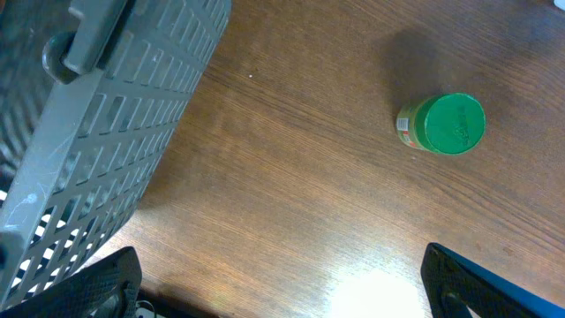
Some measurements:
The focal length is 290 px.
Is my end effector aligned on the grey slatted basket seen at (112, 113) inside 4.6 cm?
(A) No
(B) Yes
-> (A)
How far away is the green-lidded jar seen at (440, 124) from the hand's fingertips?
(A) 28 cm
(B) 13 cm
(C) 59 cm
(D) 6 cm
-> (A)
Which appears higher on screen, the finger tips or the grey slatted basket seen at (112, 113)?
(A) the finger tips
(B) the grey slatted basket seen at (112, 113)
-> (B)
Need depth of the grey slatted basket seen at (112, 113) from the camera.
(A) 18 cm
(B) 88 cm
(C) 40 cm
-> (A)
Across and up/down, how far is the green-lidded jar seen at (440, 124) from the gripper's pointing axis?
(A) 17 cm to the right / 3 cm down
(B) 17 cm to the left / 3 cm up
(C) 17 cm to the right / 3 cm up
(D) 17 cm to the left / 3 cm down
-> (A)
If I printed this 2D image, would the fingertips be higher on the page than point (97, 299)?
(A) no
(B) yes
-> (B)
